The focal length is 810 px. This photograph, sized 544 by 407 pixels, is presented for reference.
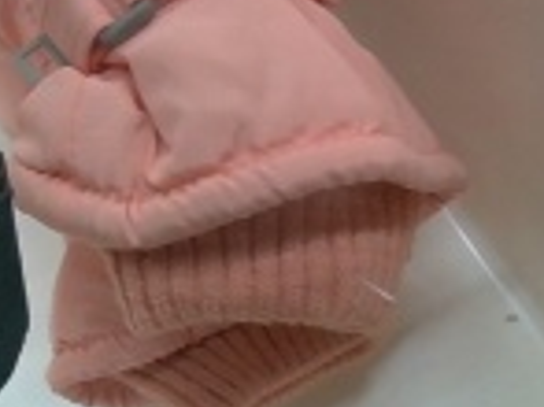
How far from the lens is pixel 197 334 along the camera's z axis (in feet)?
0.631

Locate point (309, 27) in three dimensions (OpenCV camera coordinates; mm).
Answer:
(7, -33, 153)

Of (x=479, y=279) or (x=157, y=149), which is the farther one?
(x=479, y=279)

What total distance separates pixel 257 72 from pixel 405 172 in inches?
1.37

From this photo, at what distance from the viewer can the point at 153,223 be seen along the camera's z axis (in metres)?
0.141

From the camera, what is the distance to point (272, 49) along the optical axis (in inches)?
5.77

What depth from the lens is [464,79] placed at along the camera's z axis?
0.205 meters

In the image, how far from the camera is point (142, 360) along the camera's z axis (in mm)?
186

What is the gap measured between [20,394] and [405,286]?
110mm

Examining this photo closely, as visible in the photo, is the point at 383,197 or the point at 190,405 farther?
the point at 190,405

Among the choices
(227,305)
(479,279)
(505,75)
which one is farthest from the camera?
(479,279)

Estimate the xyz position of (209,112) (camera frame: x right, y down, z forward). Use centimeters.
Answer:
(-1.1, -1.6, 14.2)

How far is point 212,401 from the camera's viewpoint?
188 mm

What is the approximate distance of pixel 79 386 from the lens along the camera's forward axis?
195 mm

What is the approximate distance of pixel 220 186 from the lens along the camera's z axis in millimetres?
139

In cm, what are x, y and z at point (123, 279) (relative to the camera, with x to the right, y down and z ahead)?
(-2.7, 1.4, 14.9)

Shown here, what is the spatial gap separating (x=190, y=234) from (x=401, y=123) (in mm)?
49

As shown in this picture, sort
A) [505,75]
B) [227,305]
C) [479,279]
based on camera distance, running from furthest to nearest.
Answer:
[479,279]
[505,75]
[227,305]

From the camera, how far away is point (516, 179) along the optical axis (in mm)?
204

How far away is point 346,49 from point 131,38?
4.2 cm

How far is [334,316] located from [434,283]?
9.0 cm

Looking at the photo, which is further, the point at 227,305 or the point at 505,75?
the point at 505,75

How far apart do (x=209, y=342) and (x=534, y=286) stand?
9.3 cm
